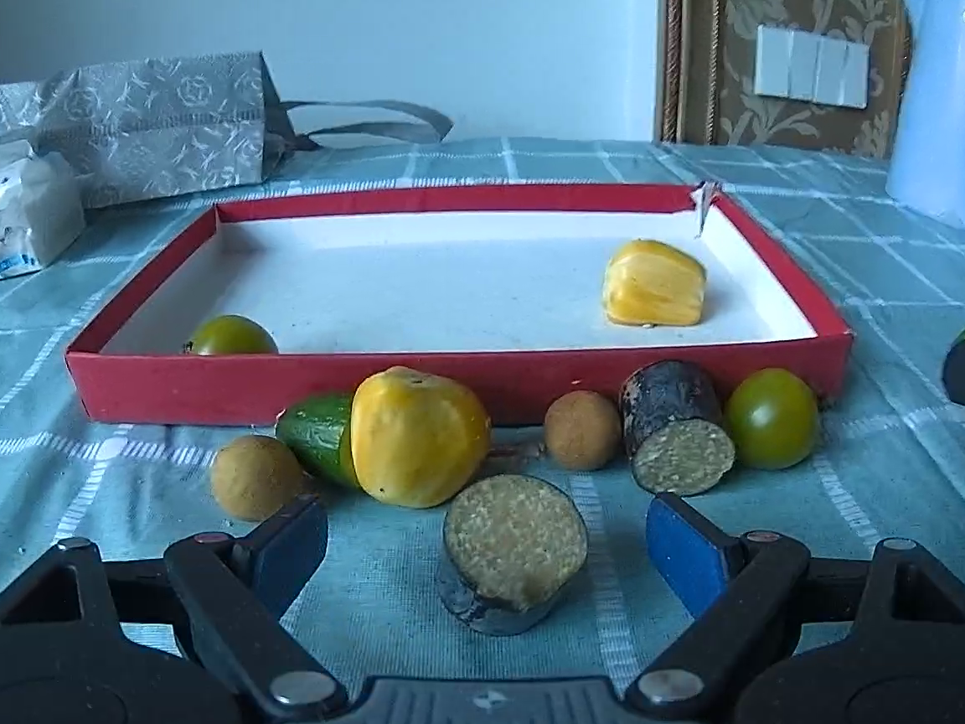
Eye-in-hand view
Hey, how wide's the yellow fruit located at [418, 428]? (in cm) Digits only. 4.1
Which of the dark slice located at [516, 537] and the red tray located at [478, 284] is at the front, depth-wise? dark slice
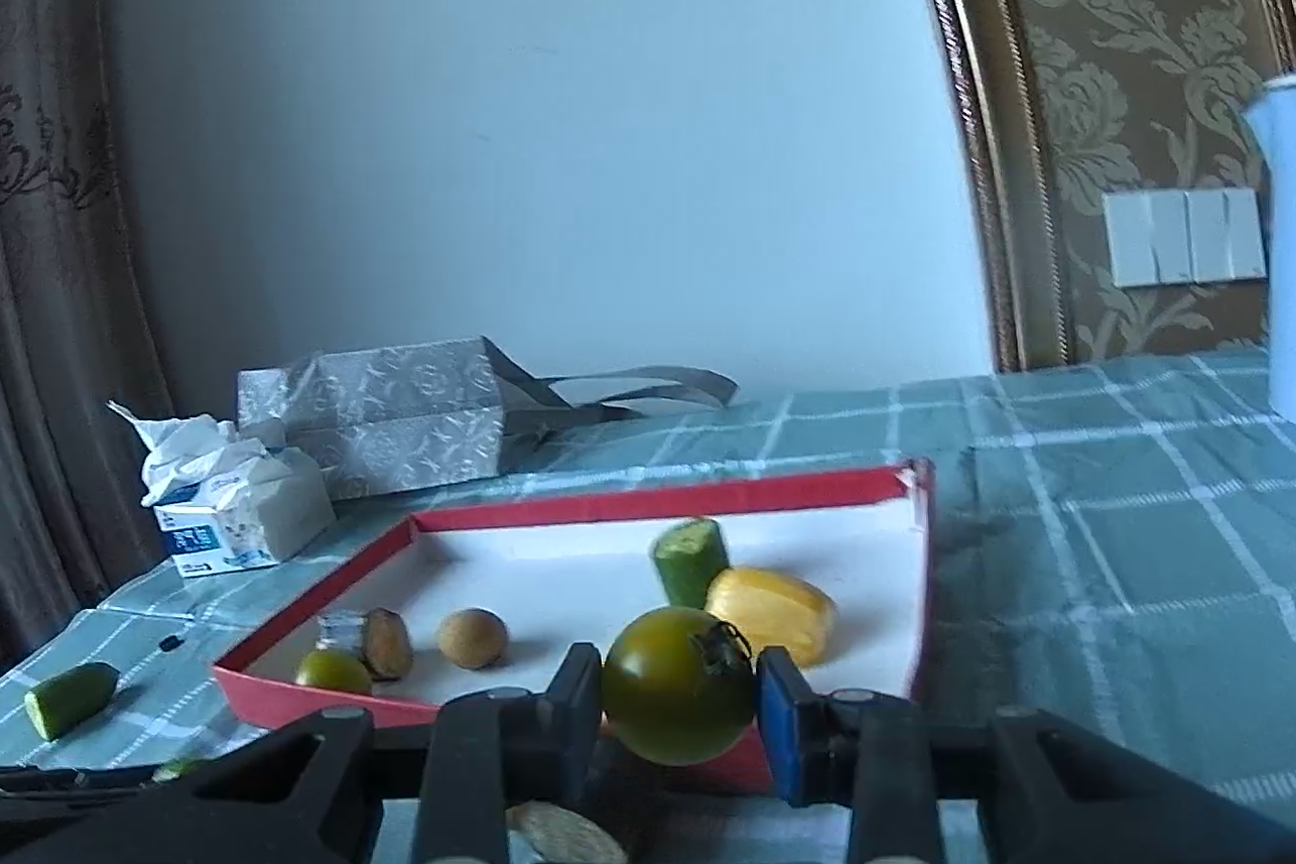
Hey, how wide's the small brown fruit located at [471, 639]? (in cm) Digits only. 2.9
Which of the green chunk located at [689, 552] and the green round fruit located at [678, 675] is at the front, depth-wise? green round fruit
